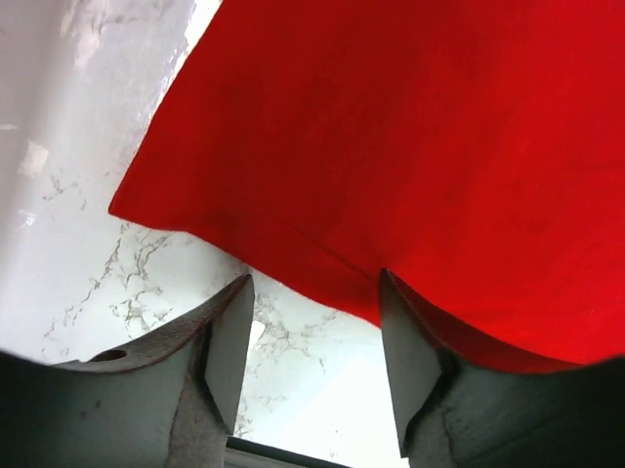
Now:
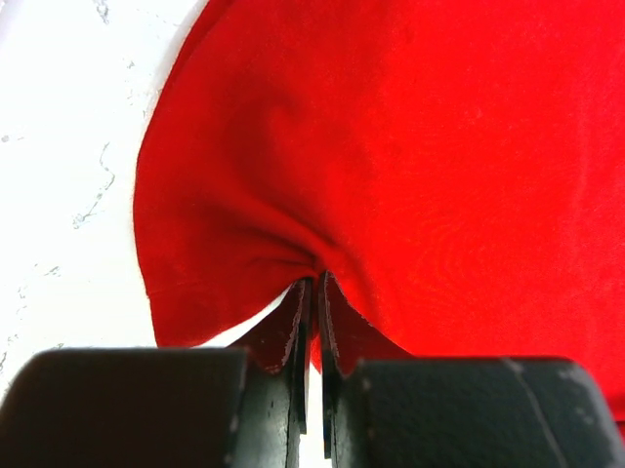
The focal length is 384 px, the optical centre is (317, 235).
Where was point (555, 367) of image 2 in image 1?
on the gripper
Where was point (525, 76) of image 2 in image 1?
out of view
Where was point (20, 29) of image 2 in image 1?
out of view
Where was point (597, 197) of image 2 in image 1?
out of view
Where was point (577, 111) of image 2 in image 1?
out of view
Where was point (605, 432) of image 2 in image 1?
on the gripper
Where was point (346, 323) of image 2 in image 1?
on the gripper
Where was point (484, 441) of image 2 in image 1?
on the gripper
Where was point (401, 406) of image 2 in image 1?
on the gripper
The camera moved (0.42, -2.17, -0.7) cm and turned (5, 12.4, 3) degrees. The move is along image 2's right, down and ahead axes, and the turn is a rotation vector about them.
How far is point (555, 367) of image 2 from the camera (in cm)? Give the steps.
Same point in image 1: it moves with the camera, so can't triangulate
Depth ≈ 3.2 cm
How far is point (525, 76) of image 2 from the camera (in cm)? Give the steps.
Same point in image 1: out of view, so can't triangulate
Depth ≈ 14.5 cm
